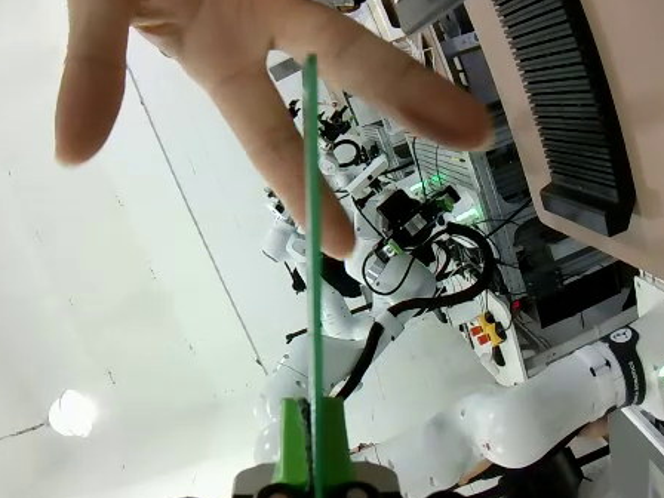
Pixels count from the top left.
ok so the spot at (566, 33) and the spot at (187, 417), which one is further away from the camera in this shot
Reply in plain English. Between the spot at (566, 33) and the spot at (187, 417), the object deeper in the scene is the spot at (187, 417).
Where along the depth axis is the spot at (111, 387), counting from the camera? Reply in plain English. From the look of it, the spot at (111, 387) is 491 centimeters from the camera.
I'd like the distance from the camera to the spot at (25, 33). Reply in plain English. The distance from the camera to the spot at (25, 33) is 390 centimeters.
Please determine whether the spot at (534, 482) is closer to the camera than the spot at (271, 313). yes
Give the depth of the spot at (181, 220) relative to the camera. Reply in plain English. In this image, the depth of the spot at (181, 220) is roughly 476 centimeters.
